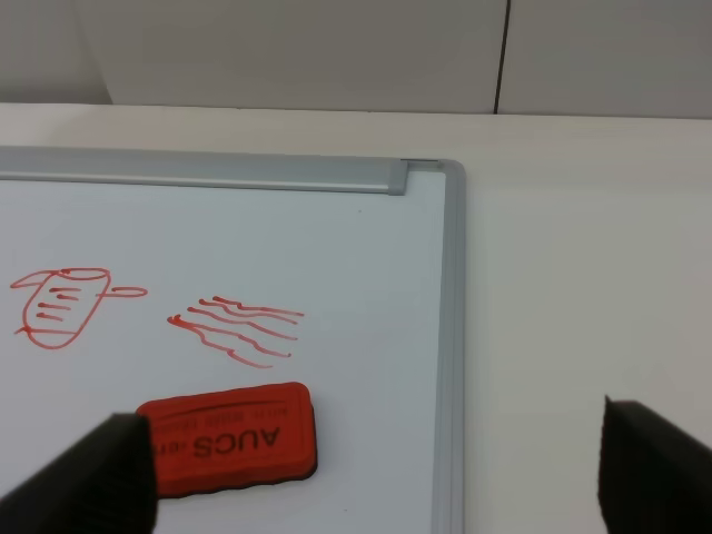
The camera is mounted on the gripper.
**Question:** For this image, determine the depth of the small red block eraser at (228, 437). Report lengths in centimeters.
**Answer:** 38.5

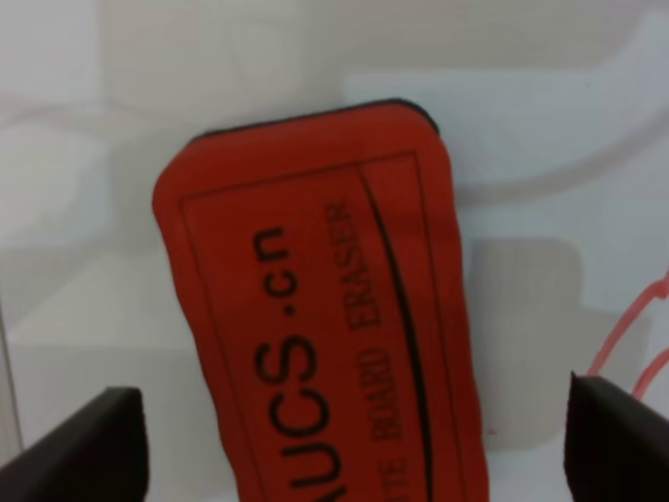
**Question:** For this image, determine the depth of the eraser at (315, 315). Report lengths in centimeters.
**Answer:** 12.2

